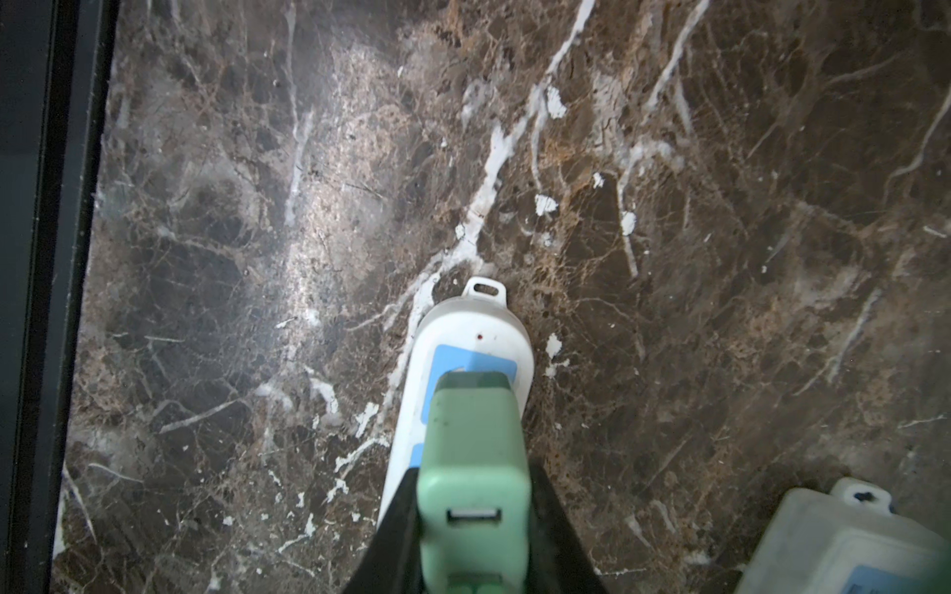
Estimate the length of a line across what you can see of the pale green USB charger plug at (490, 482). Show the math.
Real size ≈ 2.6 cm
Edge pixels: (415, 482), (531, 482)
Size in pixels = 531 − 415 = 116 px
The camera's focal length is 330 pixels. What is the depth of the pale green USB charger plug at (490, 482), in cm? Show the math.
Depth = focal length × real size ÷ size in pixels = 330 × 2.6 ÷ 116 = 7.4 cm
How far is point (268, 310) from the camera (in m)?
0.158
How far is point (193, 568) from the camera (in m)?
0.185
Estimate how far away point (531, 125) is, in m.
0.144
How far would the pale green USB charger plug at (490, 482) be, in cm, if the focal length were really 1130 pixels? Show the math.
Depth = focal length × real size ÷ size in pixels = 1130 × 2.6 ÷ 116 = 25.3 cm
